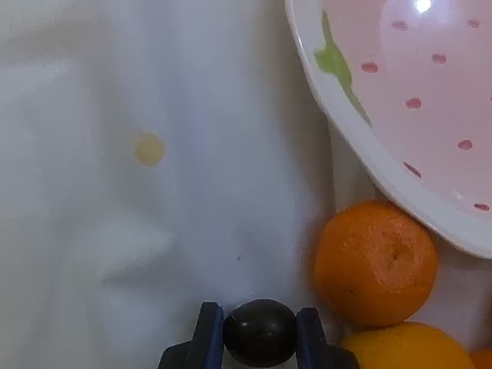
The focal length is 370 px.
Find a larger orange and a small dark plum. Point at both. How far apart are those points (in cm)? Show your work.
Larger orange: at (419, 368), depth ~ 10.1 cm
Small dark plum: at (260, 333), depth ~ 11.3 cm
Offset in the image plane ~ 5.0 cm
Depth offset = 11.3 - 10.1 = 1.2 cm
Straight-line distance = sqrt(offset in the image plane**2 + depth offset**2) = sqrt(5.0**2 + 1.2**2) = 5.1 cm
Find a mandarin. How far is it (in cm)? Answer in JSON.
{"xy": [375, 262], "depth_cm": 11.3}
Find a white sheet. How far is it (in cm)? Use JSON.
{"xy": [111, 89], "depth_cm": 11.7}
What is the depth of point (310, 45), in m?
0.124
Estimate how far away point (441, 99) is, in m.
0.149
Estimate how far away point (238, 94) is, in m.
0.133
